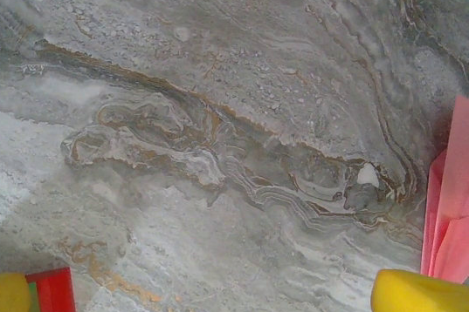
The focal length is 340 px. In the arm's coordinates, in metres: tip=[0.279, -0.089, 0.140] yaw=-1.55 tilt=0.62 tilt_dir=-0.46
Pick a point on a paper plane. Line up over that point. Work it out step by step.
Paper plane: at (453, 206)
Where the gripper would land: (134, 238)
Error right in the image ≈ 0.270 m
Error up in the image ≈ 0.016 m
Image right, in the arm's axes = (cos(yaw), sin(yaw)) = (cos(-1.55), sin(-1.55)) = (0.021, -1.000)
Image up, in the arm's axes = (-sin(yaw), cos(yaw)) = (1.000, 0.021)
Move = error right × image right + error up × image up = 0.270 × (0.021, -1.000) + 0.016 × (1.000, 0.021) = (0.022, -0.270) m
Target = tip + move = (0.279, -0.089) + (0.022, -0.270) = (0.301, -0.359) m
Length of the move = √(0.022² + (-0.270)²) = 0.271 m
Already lined up (within 0.02 m)? 0.271 ≥ 0.02, so no
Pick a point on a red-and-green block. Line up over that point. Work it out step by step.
Red-and-green block: at (51, 302)
Where the gripper would land: (134, 238)
Error right in the image ≈ -0.047 m
Error up in the image ≈ -0.031 m
Image right, in the arm's axes = (cos(yaw), sin(yaw)) = (cos(-1.55), sin(-1.55)) = (0.021, -1.000)
Image up, in the arm's axes = (-sin(yaw), cos(yaw)) = (1.000, 0.021)
Move = error right × image right + error up × image up = -0.047 × (0.021, -1.000) + (-0.031) × (1.000, 0.021) = (-0.032, 0.046) m
Target = tip + move = (0.279, -0.089) + (-0.032, 0.046) = (0.247, -0.043) m
Length of the move = √((-0.032)² + 0.046²) = 0.056 m
Already lined up (within 0.02 m)? 0.056 ≥ 0.02, so no
